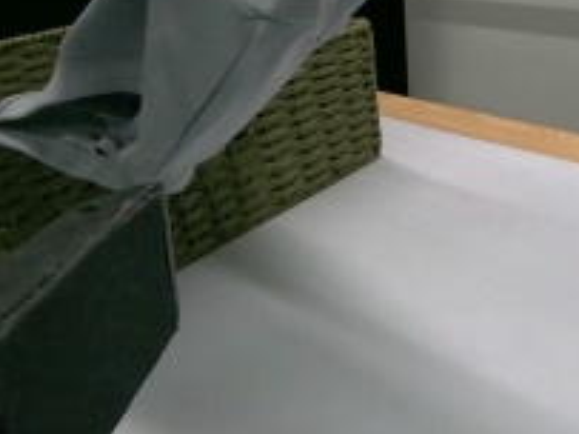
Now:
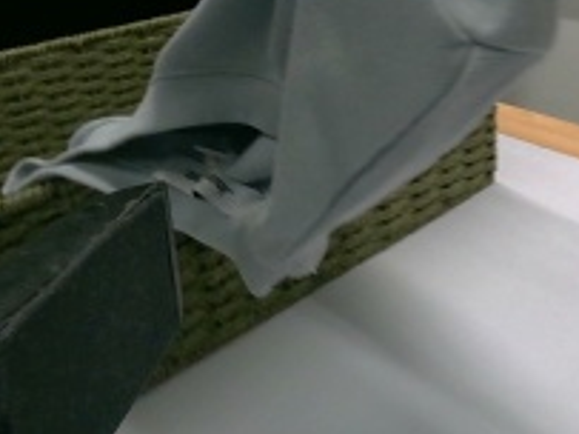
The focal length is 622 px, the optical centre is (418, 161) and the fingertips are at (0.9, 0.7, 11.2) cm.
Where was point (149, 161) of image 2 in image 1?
[60, 127]
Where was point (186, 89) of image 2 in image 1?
[86, 67]
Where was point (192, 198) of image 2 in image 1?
[95, 154]
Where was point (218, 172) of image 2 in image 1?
[116, 132]
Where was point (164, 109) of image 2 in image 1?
[68, 84]
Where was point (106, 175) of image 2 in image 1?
[23, 138]
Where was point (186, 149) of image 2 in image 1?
[90, 116]
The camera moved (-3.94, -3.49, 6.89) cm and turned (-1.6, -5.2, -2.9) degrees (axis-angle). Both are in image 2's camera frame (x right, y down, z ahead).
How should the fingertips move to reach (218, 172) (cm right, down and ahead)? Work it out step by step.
Same point in image 1: (116, 132)
Lens distortion: small
Corrected for the turn = (116, 132) rotated by (1.6, 5.2, 2.9) degrees = (185, 103)
Shift in y = 103 - 172 = -69 px
Pixels from centre = 103 - 161 = -58 px
Depth = (focal length * move down - pixels from centre * move ahead) / shift = (622 * (-3.49) - (-58) * 6.89) / (-69) = (-2170.78 - (-399.62)) / (-69) = -1771.16 / (-69) = 25.7 cm
Right of the camera = (x - centre x) * depth / focal length = (218 - 418) * 25.7 / 622 = -8.3 cm
Down from the camera = (y - centre y) * depth / focal length = (172 - 161) * 25.7 / 622 = 0.5 cm
From the fingertips = (right, down, depth) - fingertips = (-8.3, 0.5, 25.7) - (0.9, 0.7, 11.2) = (-9.2, -0.2, 14.5) cm
Would closing now pinch that exact spot? no
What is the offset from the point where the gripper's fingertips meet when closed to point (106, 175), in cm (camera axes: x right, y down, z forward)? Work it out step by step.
Same point in image 1: (23, 138)
Lens distortion: small
Corrected for the turn = (23, 138) rotated by (1.6, 5.2, 2.9) degrees = (99, 105)
Shift in y = 105 - 175 = -70 px
Pixels from centre = 105 - 161 = -56 px
Depth = (focal length * move down - pixels from centre * move ahead) / shift = (622 * (-3.49) - (-56) * 6.89) / (-70) = (-2170.78 - (-385.84)) / (-70) = -1784.94 / (-70) = 25.5 cm
Right of the camera = (x - centre x) * depth / focal length = (106 - 418) * 25.5 / 622 = -12.8 cm
Down from the camera = (y - centre y) * depth / focal length = (175 - 161) * 25.5 / 622 = 0.6 cm
From the fingertips = (right, down, depth) - fingertips = (-12.8, 0.6, 25.5) - (0.9, 0.7, 11.2) = (-13.7, -0.1, 14.3) cm
Would closing now pinch that exact spot? no
